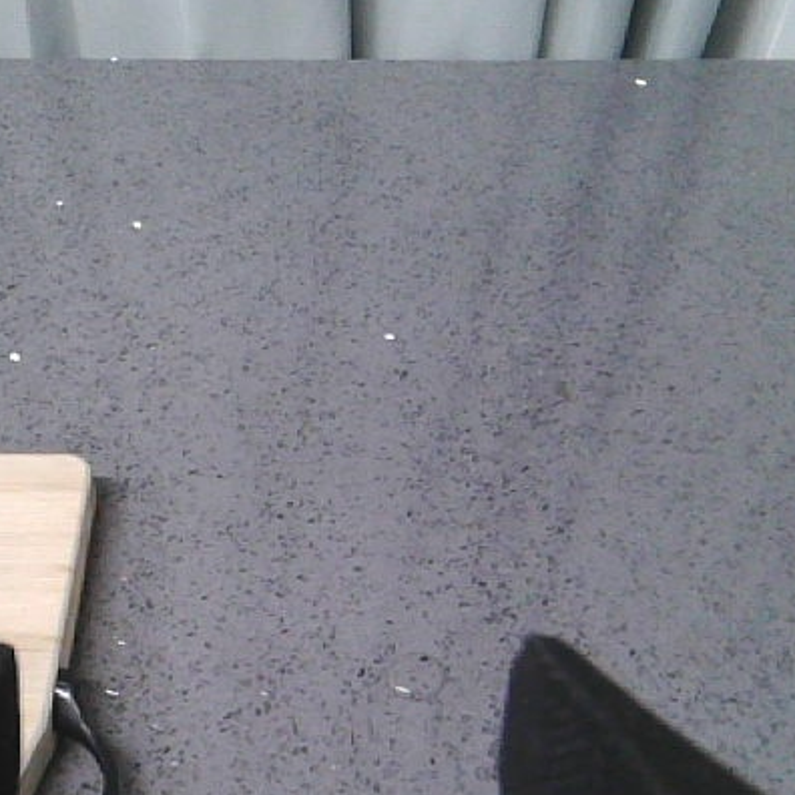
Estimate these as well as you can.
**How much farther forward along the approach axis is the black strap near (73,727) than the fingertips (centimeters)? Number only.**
13.2

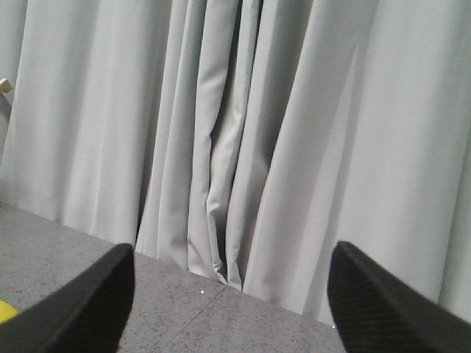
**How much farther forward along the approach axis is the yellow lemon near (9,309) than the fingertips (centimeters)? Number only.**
18.3

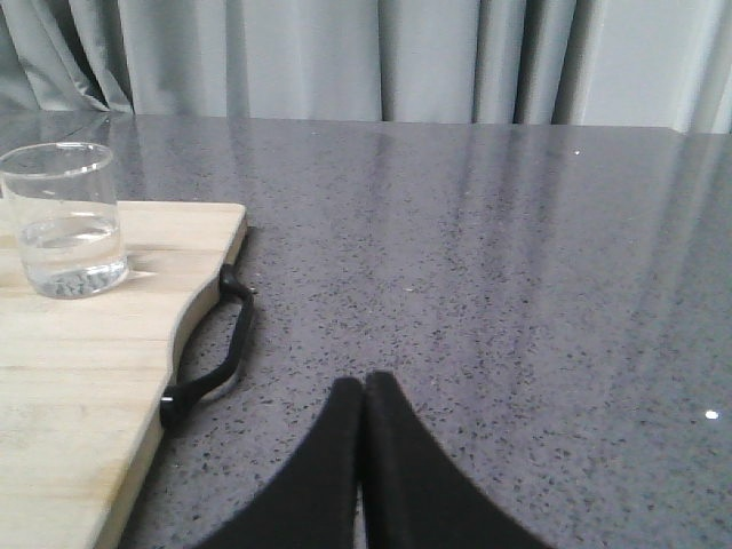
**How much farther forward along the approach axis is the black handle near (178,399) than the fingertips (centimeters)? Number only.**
7.4

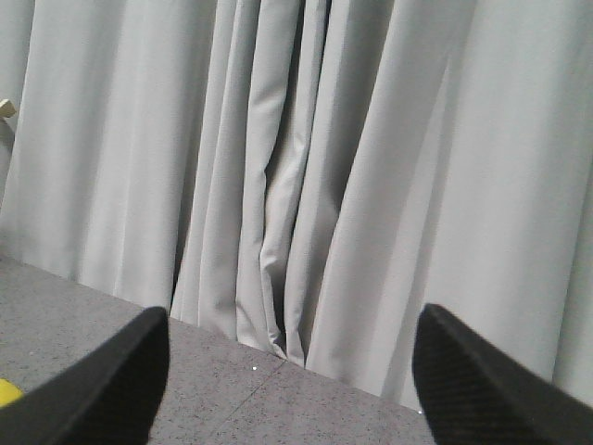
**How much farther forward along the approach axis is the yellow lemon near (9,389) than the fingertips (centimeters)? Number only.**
18.1

